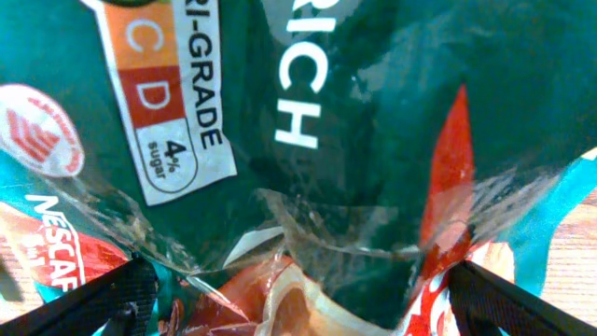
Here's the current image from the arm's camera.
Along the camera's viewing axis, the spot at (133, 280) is 8.7 cm out.
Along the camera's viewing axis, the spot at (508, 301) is 6.7 cm out.
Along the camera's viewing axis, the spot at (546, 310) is 6.2 cm out.
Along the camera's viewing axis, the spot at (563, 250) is 14.6 cm out.
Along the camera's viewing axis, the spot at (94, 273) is 12.0 cm out.
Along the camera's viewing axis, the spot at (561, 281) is 15.2 cm out.
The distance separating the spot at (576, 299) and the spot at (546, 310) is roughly 13.7 cm.
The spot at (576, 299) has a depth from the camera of 15.6 cm.
